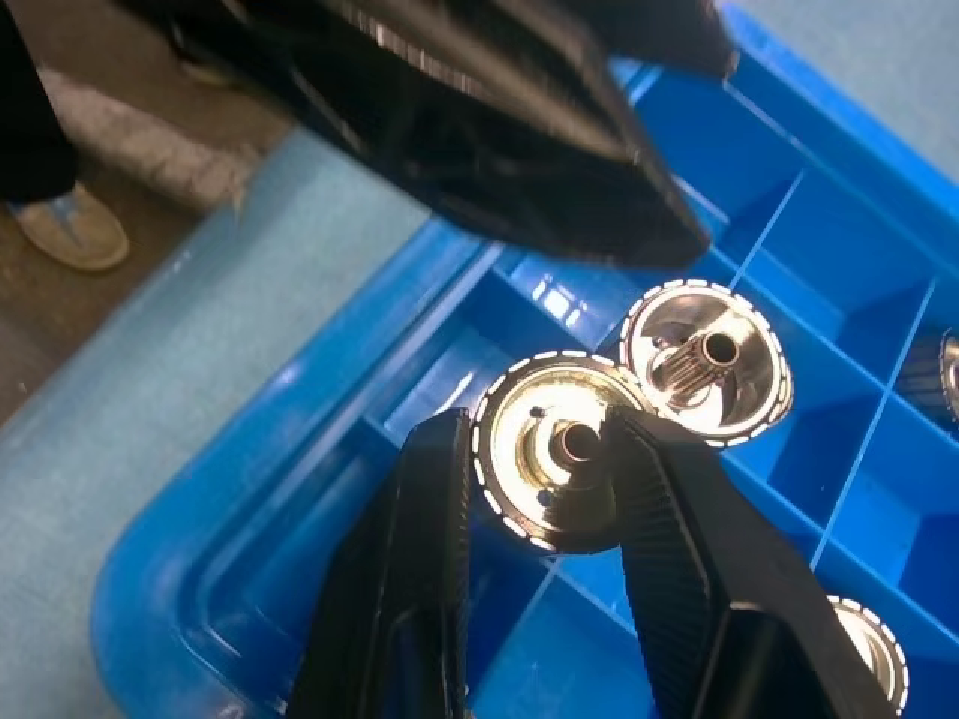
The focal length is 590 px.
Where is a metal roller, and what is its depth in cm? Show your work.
Location: (537, 418)
Edges: (530, 543), (575, 350)
Size in pixels = √((575 - 530)² + (543 - 350)²) = 198 px
Actual size ≈ 3.8 cm
Distance from the camera = focal length × actual size / size in pixels = 590 × 3.8 / 198 = 11.3 cm
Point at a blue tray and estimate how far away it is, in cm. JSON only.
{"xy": [811, 176], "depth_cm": 19.3}
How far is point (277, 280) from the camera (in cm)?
19.0
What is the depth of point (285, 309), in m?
0.187
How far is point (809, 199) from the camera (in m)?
0.200
